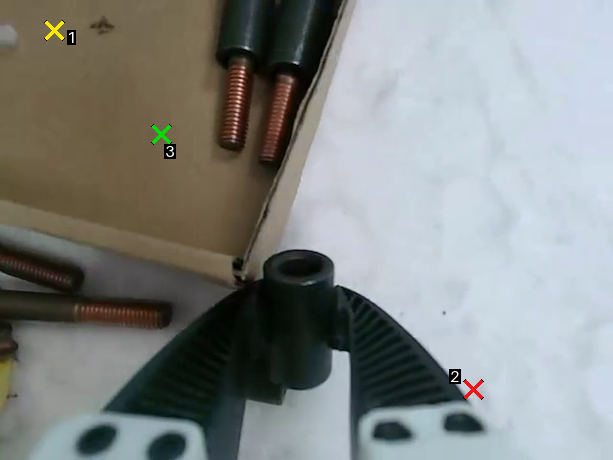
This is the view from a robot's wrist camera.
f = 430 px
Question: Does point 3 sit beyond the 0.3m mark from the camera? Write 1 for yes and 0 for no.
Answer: 0

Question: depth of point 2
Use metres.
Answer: I'd say 0.160m.

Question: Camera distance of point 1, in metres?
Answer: The camera is 0.203m from point 1.

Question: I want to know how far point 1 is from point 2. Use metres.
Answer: Around 0.236m, point to point.

